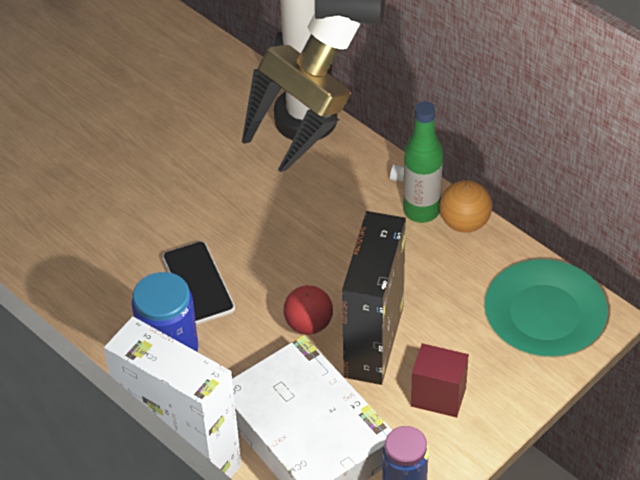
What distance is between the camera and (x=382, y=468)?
2357 mm

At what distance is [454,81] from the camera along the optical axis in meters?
2.88

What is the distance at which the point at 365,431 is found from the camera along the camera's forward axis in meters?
2.33

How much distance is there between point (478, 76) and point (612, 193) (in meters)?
0.30

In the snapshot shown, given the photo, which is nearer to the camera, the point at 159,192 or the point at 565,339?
the point at 565,339

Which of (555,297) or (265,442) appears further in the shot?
(555,297)

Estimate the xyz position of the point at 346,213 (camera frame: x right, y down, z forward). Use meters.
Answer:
(0.043, -0.043, 2.668)

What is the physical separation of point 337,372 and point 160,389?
0.30 m

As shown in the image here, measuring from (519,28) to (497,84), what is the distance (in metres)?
0.15

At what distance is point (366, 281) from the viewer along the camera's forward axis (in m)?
2.31

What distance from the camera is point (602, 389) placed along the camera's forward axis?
3118 millimetres

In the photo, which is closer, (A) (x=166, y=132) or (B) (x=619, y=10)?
(A) (x=166, y=132)

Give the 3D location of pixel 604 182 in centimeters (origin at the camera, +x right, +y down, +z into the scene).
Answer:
(47.0, -9.5, 273.9)

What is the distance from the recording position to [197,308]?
2.54 meters

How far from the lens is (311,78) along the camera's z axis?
88.86 inches

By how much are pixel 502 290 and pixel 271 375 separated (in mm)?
399

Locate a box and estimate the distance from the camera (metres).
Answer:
(178,389), 2.172 metres

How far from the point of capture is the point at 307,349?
2423mm

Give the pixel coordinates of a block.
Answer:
[439,380]
